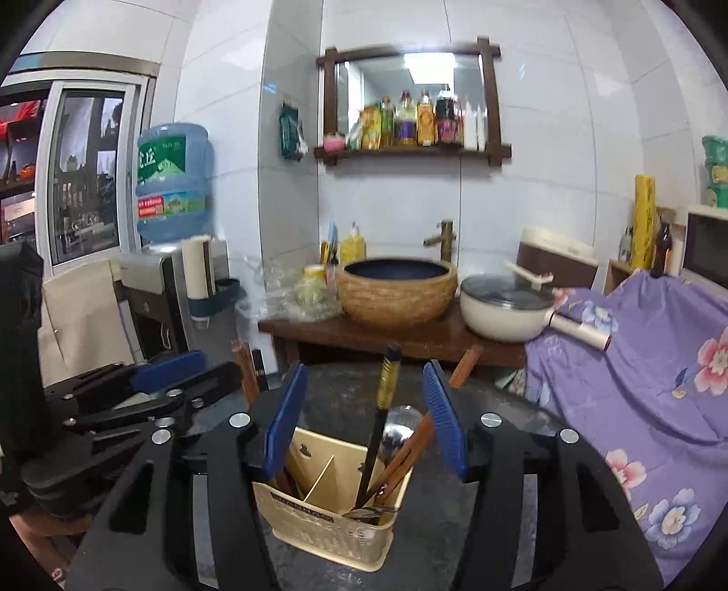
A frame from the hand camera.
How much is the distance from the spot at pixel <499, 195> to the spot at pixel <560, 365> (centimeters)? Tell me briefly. Roughly 66.7 centimetres in a straight line.
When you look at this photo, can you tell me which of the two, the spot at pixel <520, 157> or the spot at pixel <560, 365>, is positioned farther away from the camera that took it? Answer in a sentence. The spot at pixel <520, 157> is further.
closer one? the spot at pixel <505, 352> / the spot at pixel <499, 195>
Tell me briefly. The spot at pixel <505, 352>, it seems.
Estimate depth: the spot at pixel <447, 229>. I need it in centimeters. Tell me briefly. Approximately 94.4 centimetres.
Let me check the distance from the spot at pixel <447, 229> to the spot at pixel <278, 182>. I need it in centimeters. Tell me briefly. Roughly 61.1 centimetres.
